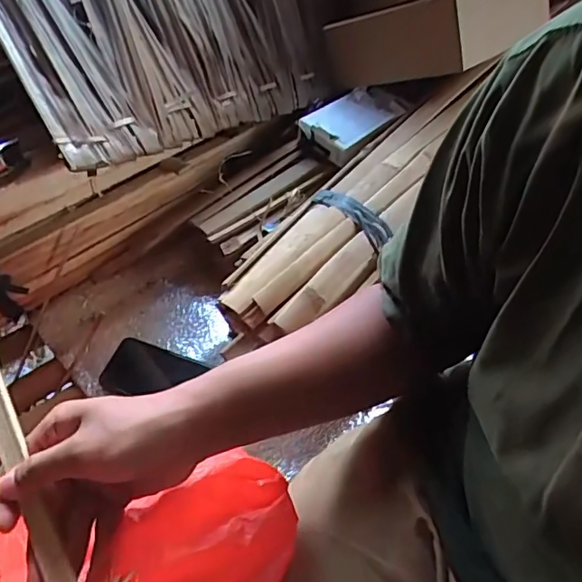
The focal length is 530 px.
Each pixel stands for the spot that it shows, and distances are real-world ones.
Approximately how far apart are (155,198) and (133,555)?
56.0 cm

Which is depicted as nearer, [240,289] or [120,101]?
[240,289]

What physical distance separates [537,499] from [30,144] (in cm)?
76.3

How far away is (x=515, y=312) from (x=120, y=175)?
634mm

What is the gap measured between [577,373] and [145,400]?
0.263 metres

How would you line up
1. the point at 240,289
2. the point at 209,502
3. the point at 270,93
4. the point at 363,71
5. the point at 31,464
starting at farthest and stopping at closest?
the point at 363,71 > the point at 270,93 > the point at 240,289 > the point at 209,502 > the point at 31,464

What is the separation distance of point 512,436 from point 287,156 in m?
0.636

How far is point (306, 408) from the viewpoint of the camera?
0.432 meters

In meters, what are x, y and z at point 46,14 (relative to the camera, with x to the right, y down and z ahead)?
(-0.324, -0.365, 0.707)

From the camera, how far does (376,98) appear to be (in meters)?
0.887

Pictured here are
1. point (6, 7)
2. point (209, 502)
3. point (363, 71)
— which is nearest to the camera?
point (209, 502)

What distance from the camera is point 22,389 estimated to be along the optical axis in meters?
0.707

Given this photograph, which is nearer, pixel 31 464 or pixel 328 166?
pixel 31 464

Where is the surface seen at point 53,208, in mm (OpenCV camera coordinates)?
(-328, -114, 738)

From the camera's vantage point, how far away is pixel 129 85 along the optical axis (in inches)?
27.87

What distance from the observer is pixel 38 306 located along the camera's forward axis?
2.479ft

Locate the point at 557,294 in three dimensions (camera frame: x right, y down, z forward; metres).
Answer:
(0.138, 0.002, 0.276)

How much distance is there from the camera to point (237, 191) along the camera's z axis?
0.820m

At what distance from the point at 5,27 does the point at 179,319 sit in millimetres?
426

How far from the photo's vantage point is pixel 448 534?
1.340ft

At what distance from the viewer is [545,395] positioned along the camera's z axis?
292 mm

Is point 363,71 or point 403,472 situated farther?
point 363,71

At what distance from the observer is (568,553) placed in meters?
0.293
